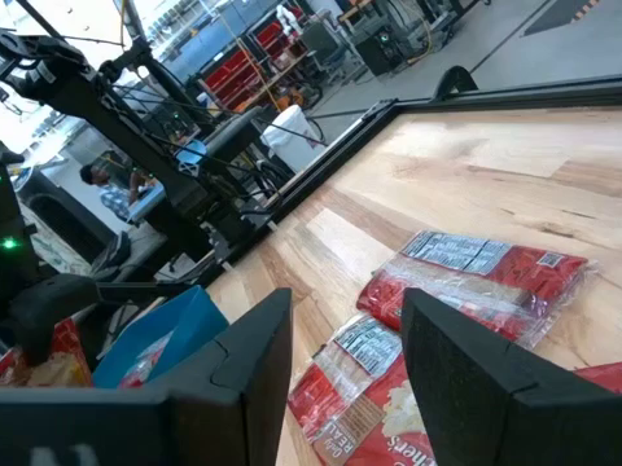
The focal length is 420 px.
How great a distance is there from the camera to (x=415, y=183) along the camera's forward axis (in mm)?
577

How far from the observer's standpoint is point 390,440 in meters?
0.253

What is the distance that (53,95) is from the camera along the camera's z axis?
0.583 meters

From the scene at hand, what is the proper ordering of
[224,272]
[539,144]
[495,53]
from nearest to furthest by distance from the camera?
[539,144]
[224,272]
[495,53]

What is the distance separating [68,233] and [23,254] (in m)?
1.939

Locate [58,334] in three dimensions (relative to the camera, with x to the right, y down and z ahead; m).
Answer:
(-0.234, 0.095, 0.384)

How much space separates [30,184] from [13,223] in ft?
6.263

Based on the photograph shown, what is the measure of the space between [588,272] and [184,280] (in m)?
0.727

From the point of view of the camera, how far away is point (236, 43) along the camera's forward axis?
453.1cm

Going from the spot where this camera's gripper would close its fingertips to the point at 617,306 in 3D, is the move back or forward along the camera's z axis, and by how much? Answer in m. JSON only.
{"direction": "forward", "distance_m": 0.152}

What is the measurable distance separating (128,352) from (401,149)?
54.3 cm

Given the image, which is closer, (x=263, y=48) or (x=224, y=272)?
(x=224, y=272)

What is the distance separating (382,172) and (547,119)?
25.5cm

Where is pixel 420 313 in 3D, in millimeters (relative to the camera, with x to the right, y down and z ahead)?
(23, 17, 89)

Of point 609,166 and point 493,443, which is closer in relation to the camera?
point 493,443

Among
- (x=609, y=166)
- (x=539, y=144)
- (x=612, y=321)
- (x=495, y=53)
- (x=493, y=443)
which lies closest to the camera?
(x=493, y=443)

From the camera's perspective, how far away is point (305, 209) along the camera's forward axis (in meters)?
0.785

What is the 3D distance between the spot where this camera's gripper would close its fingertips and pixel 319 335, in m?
0.348

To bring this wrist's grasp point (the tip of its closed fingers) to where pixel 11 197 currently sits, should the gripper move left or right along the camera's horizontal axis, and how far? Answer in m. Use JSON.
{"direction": "left", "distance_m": 0.287}

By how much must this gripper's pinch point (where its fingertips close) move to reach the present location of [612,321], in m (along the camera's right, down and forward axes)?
(0.175, 0.035, 0.147)

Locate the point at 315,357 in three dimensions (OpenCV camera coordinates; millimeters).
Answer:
(4, 109, 363)

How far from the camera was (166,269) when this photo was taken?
1286 millimetres

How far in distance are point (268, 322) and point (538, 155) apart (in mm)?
440

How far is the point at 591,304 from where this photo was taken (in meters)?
0.273

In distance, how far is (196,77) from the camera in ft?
14.417

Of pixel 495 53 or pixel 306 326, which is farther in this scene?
pixel 495 53

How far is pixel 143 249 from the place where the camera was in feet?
4.310
